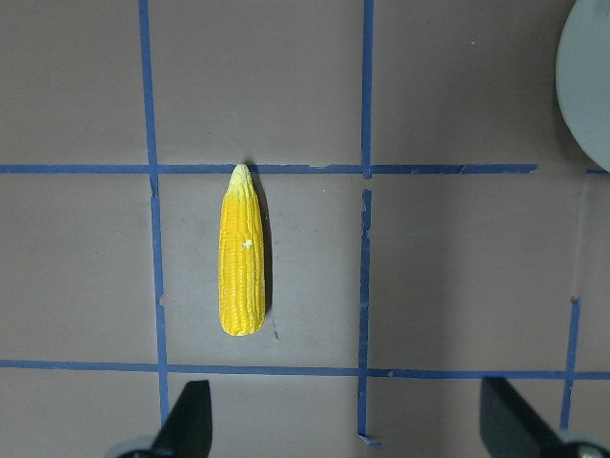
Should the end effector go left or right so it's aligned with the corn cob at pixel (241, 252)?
left

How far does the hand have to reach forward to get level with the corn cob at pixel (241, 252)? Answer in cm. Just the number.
31.3

